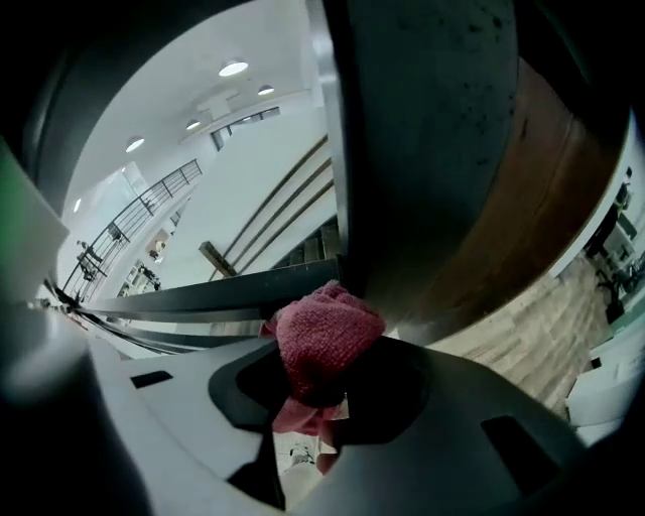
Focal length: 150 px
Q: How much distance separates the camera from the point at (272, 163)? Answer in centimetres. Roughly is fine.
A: 132
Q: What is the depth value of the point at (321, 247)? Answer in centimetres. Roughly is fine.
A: 175
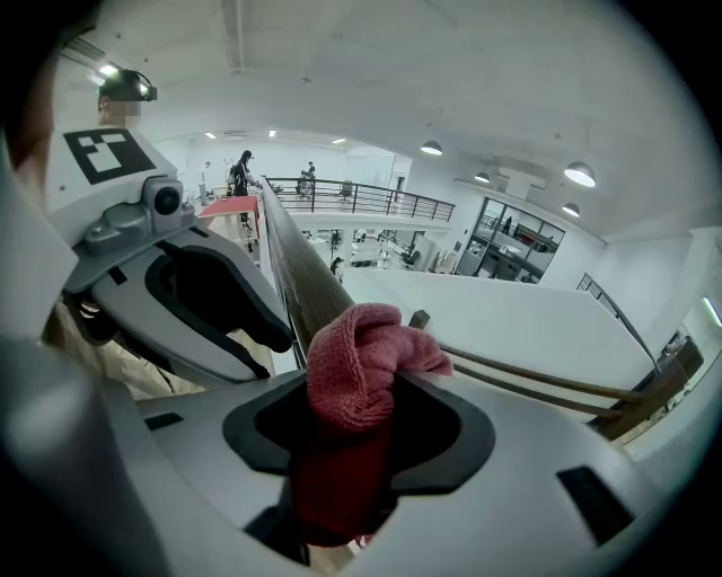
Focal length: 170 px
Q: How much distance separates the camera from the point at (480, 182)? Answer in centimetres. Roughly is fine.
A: 546
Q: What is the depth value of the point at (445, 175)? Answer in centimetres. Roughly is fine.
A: 578
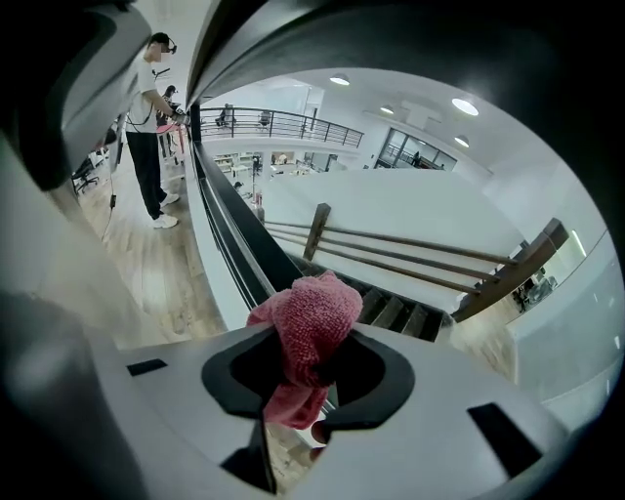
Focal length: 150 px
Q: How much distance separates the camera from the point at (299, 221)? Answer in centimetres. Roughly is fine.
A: 281
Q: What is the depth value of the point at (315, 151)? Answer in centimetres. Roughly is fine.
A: 562
